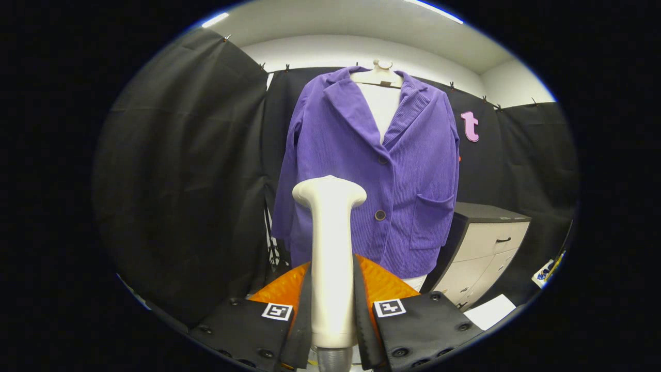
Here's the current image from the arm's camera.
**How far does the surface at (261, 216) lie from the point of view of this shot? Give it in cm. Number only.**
108.2

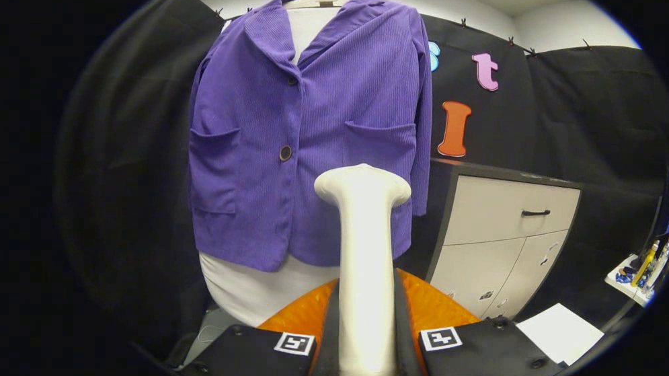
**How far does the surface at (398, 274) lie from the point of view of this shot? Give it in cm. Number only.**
12.3

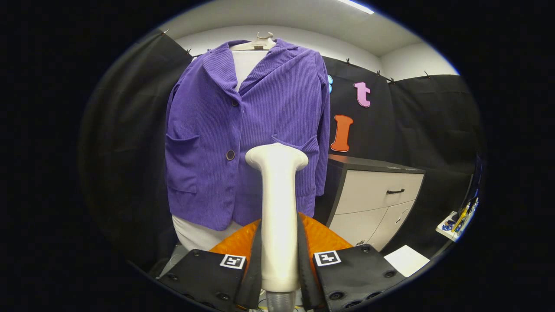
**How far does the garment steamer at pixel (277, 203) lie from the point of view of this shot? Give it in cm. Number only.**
12.7

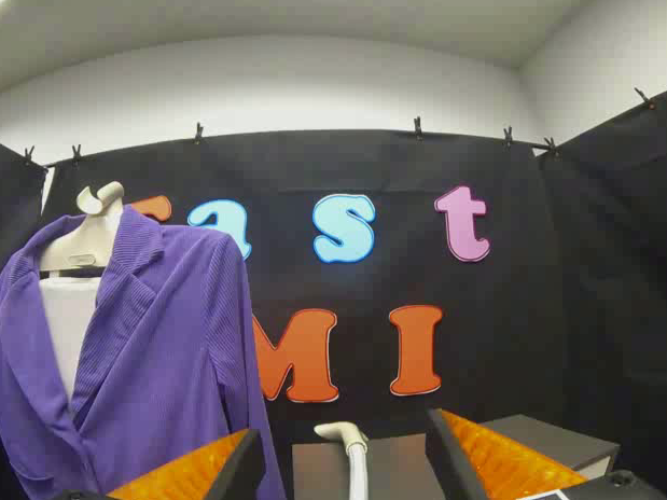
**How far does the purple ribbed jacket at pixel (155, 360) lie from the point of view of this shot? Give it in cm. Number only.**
34.2

